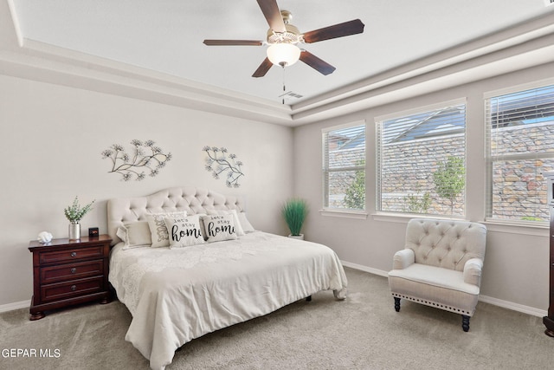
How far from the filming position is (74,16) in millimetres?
2287

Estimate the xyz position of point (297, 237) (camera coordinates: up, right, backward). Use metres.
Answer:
(-0.94, 0.36, -5.06)

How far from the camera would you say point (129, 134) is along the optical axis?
3766mm

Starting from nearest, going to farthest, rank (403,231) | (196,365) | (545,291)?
(196,365), (545,291), (403,231)

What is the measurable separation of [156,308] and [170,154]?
99.7 inches

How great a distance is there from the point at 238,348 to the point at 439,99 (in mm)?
3619

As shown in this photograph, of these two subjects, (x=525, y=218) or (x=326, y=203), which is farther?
(x=326, y=203)

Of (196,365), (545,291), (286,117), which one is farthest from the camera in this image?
(286,117)

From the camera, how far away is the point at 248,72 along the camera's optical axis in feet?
11.2

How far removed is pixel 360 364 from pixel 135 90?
12.1 ft

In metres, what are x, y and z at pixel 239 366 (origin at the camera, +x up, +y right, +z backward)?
(-1.34, -0.28, -2.10)

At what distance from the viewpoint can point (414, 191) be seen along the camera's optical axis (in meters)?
3.93

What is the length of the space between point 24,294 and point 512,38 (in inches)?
214

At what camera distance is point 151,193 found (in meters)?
3.96

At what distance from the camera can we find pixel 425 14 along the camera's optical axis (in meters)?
2.30

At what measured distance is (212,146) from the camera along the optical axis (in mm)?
4555

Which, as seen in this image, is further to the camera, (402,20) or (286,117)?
(286,117)

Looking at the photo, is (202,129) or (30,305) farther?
(202,129)

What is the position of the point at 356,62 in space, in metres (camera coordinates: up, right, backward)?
(1.36, 0.88, -3.18)

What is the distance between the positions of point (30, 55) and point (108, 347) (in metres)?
2.80

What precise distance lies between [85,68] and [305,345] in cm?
351

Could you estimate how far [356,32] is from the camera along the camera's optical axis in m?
1.91

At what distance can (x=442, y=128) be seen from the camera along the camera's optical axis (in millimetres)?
3637
